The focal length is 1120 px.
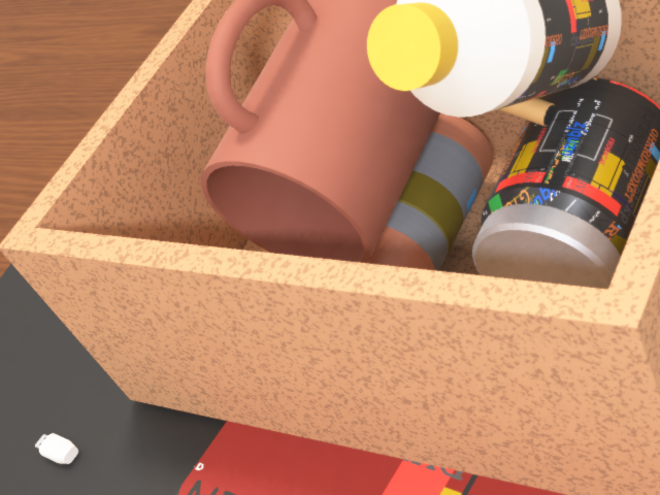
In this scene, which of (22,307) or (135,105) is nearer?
(135,105)

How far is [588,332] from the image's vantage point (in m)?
0.357

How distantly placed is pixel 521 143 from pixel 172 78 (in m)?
0.187

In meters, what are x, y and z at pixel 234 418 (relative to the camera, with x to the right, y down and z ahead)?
(-0.046, 0.083, 0.547)

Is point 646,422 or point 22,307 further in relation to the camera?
point 22,307

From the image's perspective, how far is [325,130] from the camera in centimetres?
46.8

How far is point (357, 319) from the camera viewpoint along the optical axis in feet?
1.368

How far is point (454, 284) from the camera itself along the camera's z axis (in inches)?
15.20

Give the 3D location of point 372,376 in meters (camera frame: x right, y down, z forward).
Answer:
(0.017, 0.052, 0.448)

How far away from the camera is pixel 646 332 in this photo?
35.0 centimetres

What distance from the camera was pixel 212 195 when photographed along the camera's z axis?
51.0cm

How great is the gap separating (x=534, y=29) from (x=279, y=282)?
13.3 cm

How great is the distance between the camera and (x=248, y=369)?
496mm

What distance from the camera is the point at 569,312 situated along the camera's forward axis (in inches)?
14.07

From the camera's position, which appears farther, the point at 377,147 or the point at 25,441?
the point at 25,441

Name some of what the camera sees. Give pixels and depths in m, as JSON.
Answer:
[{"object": "mug", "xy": [311, 134], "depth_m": 0.466}, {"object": "bottle", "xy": [491, 50], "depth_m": 0.403}, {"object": "jar", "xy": [573, 188], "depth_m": 0.466}, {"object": "plug", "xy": [57, 449], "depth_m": 0.580}]

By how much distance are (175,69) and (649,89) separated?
0.774 ft

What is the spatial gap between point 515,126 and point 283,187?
129 mm
